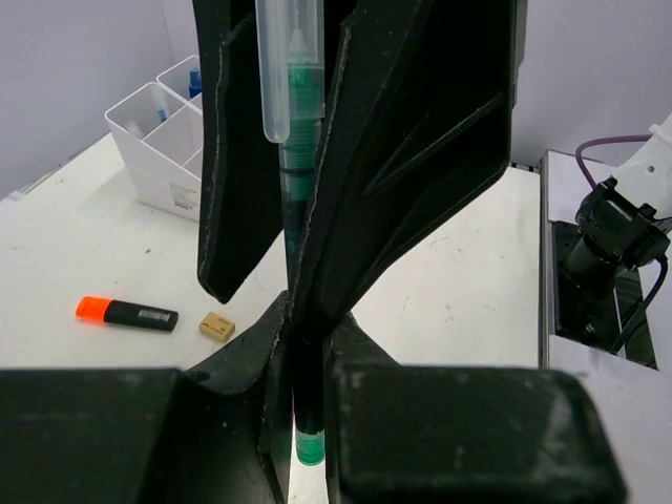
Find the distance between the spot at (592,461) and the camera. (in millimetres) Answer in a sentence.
Measured from the camera, the spot at (592,461) is 31 millimetres away.
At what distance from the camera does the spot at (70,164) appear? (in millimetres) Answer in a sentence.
Seen from the camera, the spot at (70,164) lies at a depth of 624 millimetres.
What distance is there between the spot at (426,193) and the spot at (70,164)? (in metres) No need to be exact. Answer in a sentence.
The vector from the spot at (426,193) to the spot at (70,164) has a length of 0.67 metres.
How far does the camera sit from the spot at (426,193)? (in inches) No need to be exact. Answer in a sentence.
From the lens, the spot at (426,193) is about 4 inches away.
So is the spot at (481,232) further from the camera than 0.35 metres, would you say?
yes
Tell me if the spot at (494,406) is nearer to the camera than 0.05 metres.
yes
